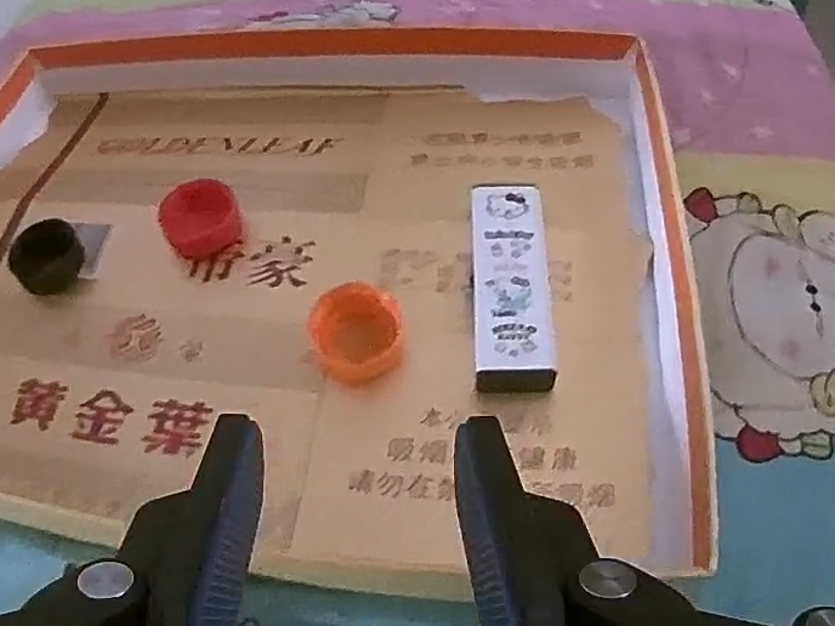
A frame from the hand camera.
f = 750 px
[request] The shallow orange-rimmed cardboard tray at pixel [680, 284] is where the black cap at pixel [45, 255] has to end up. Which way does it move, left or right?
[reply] right
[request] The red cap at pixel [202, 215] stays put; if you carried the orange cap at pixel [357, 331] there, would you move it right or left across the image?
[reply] left
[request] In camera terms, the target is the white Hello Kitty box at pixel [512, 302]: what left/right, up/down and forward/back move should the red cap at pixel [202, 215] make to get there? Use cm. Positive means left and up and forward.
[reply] (-10.8, -2.9, -4.6)
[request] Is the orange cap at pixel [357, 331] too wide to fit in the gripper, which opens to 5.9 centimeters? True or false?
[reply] False
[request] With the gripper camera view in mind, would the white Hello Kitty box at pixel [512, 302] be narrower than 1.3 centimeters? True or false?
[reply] False
